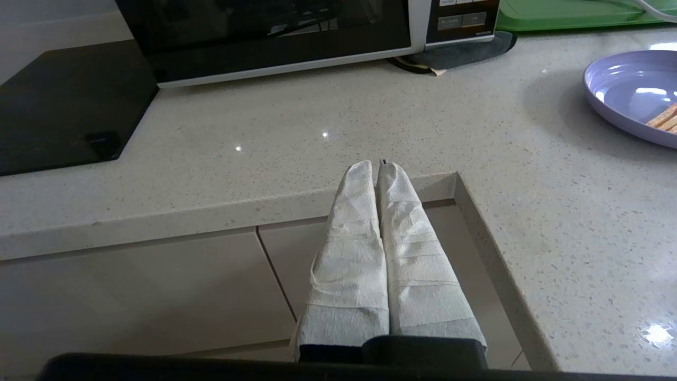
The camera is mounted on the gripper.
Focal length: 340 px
**Depth-wise, how much farther is the surface at 199,111 than the surface at 107,288? [cm] No need to be exact.**
9 centimetres.

**Give me the direct distance from the surface at 501,248 to the surface at 566,207. [cm] No need to be exact.**
8 centimetres or so.

**I want to know how far the surface at 346,88 is from the camera. [cm] No need to be exact.**
I'd say 50 centimetres.

**What's the camera's distance to the surface at 501,248? [cm] No need to be exact.**
It's about 28 centimetres away.

**Find the distance between the surface at 168,61 and the camera. [cm] No need to be exact.**
I'd estimate 46 centimetres.

